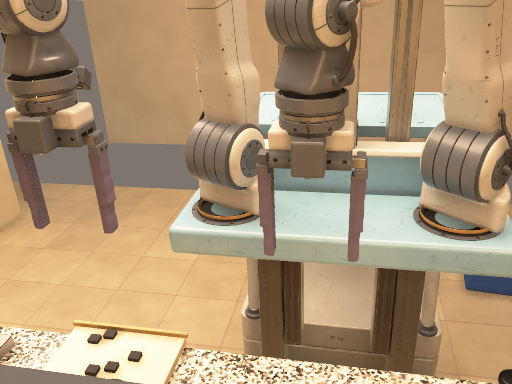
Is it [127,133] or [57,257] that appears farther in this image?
[127,133]

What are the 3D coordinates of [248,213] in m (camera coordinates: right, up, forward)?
(-0.012, -0.035, 0.766)

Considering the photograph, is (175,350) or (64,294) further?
(64,294)

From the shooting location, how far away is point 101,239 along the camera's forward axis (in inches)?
114.18

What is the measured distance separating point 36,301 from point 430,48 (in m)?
3.29

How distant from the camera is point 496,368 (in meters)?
1.84

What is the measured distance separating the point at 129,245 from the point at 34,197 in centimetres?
234.7

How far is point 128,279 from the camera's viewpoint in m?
2.50

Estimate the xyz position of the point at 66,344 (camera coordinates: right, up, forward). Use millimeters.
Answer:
(-297, -239, 733)

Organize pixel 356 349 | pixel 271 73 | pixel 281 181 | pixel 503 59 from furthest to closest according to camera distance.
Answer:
1. pixel 271 73
2. pixel 356 349
3. pixel 281 181
4. pixel 503 59

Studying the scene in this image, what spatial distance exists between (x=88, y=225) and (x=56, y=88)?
2777mm

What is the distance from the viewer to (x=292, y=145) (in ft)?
1.41

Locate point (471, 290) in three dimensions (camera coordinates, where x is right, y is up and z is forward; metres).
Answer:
(1.051, -0.480, 2.284)

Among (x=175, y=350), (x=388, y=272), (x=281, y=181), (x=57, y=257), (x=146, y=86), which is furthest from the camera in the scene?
(x=146, y=86)

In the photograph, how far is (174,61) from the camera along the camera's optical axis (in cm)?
416.2

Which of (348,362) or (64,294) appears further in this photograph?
(64,294)

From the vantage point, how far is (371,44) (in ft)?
12.39

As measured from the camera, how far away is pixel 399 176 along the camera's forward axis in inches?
32.52

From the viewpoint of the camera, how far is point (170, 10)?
3980 millimetres

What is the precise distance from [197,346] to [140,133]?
9.603 ft

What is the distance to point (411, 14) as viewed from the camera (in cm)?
76.7

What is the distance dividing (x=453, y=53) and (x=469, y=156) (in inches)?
5.49

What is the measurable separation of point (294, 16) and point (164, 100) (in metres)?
4.11
